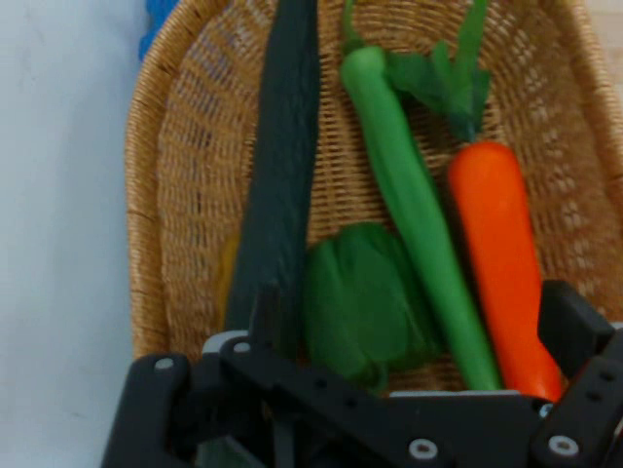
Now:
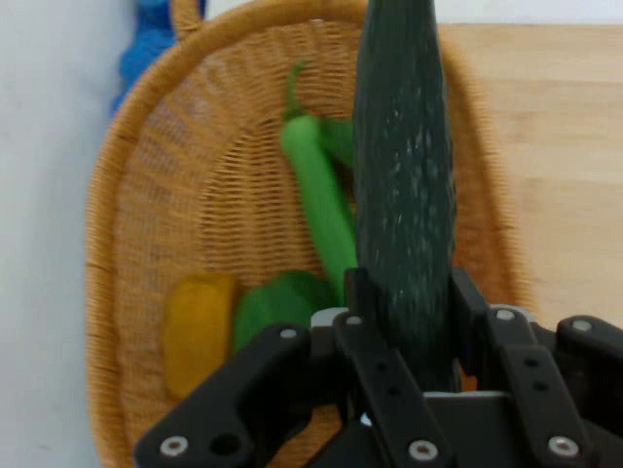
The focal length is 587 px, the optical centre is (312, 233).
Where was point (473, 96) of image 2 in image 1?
[582, 18]
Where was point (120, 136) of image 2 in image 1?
[159, 67]
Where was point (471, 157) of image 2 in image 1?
[577, 91]
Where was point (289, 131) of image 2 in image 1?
[351, 65]
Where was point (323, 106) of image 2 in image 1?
[385, 40]
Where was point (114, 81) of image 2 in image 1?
[138, 18]
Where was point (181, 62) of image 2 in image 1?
out of view
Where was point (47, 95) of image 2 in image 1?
[69, 29]
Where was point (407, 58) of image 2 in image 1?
out of view
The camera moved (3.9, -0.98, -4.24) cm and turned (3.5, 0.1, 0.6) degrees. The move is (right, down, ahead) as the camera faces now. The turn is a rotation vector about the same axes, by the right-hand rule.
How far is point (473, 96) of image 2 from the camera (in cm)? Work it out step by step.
Same point in image 1: (582, 18)
Lens distortion: small
Corrected for the turn = (582, 18) rotated by (-3.5, -0.1, -0.6) degrees = (573, 55)
Disparity in x = 573 - 473 = 100 px
Pixels from centre = 573 - 312 = 261 px
Depth = (focal length × move right - pixels from centre × move ahead) / disparity = (587 × 3.9 - 261 × (-4.24)) / 100 = (2289.3 - (-1106.64)) / 100 = 3395.94 / 100 = 34.0 cm
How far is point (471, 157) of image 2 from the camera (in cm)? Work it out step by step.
Same point in image 1: (577, 91)
Lens distortion: small
Corrected for the turn = (577, 91) rotated by (-3.5, -0.1, -0.6) degrees = (571, 126)
Disparity in x = 571 - 471 = 100 px
Pixels from centre = 571 - 312 = 259 px
Depth = (focal length × move right - pixels from centre × move ahead) / disparity = (587 × 3.9 - 259 × (-4.24)) / 100 = (2289.3 - (-1098.16)) / 100 = 3387.46 / 100 = 33.9 cm
